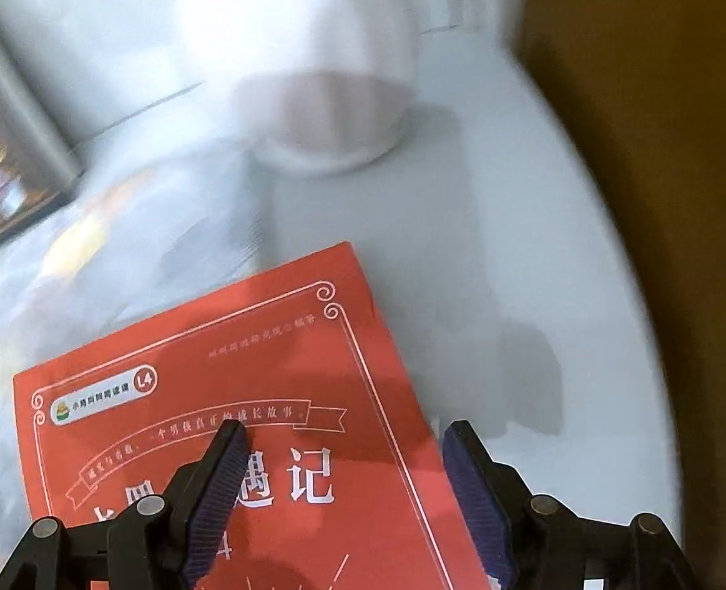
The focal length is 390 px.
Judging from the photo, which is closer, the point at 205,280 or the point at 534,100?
the point at 205,280

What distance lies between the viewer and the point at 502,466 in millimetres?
84

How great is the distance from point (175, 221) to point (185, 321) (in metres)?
0.060

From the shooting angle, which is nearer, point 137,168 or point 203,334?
point 203,334

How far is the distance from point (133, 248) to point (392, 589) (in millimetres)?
193

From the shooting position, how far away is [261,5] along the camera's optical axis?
94 mm

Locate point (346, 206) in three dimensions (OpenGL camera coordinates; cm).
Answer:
(-0.7, 4.0, -16.9)

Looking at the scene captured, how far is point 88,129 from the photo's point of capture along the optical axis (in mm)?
217

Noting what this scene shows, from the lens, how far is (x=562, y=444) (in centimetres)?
12.3

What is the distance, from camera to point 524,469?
12.0 centimetres

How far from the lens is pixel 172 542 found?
5.8 centimetres

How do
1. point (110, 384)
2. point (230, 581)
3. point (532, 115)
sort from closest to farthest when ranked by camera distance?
point (230, 581), point (110, 384), point (532, 115)

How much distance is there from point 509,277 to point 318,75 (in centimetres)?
10.7

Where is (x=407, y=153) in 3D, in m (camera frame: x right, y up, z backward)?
(0.022, 0.069, -0.180)

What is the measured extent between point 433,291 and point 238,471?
0.315 feet

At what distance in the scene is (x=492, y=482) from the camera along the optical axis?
7.9cm

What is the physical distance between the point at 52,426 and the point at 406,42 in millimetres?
234

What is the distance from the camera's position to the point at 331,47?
0.115m

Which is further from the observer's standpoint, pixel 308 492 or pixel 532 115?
pixel 532 115

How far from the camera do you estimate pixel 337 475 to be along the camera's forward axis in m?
0.118

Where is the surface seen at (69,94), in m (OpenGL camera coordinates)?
(-0.201, 0.148, -0.185)

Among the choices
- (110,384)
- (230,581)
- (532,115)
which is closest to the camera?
(230,581)

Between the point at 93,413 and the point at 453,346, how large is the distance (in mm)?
155
